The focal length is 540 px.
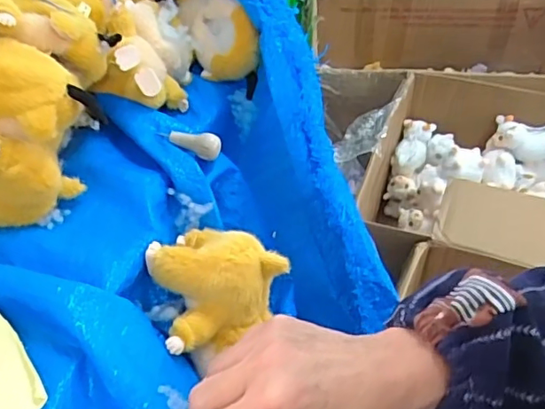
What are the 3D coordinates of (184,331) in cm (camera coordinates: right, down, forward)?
(-6.2, 9.0, 38.2)

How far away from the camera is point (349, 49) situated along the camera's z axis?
1.55 meters

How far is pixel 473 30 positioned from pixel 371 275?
127.2 centimetres

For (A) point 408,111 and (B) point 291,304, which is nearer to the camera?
(B) point 291,304

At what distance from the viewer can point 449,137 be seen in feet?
3.77

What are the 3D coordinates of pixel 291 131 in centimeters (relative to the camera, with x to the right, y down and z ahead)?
(1.7, -6.7, 50.0)

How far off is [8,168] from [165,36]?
226 mm

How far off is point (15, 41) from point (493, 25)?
142.6 cm

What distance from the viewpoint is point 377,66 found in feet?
5.18

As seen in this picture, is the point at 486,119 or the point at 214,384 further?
the point at 486,119

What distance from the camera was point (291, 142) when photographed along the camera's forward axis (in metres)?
0.51

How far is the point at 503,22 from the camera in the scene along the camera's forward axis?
1.51 meters

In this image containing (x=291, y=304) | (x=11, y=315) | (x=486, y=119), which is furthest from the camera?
(x=486, y=119)

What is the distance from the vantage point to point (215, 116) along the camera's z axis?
1.841 feet

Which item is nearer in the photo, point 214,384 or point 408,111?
point 214,384

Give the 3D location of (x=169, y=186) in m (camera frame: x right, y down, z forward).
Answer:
(-0.087, -0.015, 0.457)

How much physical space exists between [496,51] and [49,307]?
1.55 metres

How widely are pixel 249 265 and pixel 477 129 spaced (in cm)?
89.5

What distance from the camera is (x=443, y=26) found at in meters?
1.53

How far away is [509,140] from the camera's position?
108.8 centimetres

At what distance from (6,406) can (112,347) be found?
6.5 centimetres

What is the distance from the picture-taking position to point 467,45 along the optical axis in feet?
5.17

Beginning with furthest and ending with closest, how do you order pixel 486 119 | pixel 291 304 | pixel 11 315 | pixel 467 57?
1. pixel 467 57
2. pixel 486 119
3. pixel 291 304
4. pixel 11 315
